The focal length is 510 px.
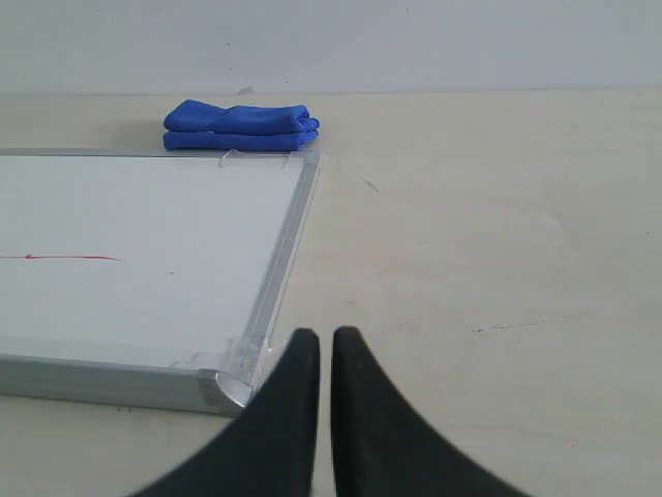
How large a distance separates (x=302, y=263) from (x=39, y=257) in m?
0.224

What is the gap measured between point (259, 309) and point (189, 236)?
0.380ft

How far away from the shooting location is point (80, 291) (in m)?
0.395

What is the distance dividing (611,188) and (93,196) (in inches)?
19.02

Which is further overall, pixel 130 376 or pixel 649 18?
pixel 649 18

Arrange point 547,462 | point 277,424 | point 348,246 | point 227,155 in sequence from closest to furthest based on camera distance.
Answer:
point 277,424 < point 547,462 < point 348,246 < point 227,155

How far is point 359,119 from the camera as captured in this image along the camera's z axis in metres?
0.605

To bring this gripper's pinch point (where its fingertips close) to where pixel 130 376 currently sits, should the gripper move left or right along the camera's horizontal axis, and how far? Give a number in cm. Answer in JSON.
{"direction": "left", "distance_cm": 11.4}

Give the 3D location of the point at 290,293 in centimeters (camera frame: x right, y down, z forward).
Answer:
(-2.9, 4.9, 37.7)

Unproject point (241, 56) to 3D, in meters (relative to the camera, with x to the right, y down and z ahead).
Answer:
(-0.114, -0.222, 0.663)

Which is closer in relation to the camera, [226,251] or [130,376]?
[130,376]

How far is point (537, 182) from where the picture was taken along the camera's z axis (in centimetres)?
47.0

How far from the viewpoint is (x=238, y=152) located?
556 millimetres

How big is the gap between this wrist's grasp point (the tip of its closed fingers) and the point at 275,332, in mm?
233

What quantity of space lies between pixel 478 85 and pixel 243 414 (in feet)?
2.057

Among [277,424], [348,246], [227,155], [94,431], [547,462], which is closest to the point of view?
[277,424]

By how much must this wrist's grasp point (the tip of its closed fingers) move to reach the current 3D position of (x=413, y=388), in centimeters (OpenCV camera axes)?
(5.0, 6.4, 18.5)

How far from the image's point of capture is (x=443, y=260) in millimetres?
394

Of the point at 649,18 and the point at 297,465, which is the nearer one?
the point at 297,465

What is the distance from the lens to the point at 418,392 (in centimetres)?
30.3

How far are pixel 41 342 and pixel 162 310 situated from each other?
3.22 inches

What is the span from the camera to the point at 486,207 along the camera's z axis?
44.5cm

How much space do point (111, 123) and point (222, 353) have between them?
0.432m

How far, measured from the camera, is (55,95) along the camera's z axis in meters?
0.739

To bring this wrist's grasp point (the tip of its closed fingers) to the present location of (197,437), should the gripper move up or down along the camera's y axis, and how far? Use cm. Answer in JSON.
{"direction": "down", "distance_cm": 8.8}

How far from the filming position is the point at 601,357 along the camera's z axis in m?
0.314

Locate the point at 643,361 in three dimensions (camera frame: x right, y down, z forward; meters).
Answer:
(0.189, 0.080, 0.309)
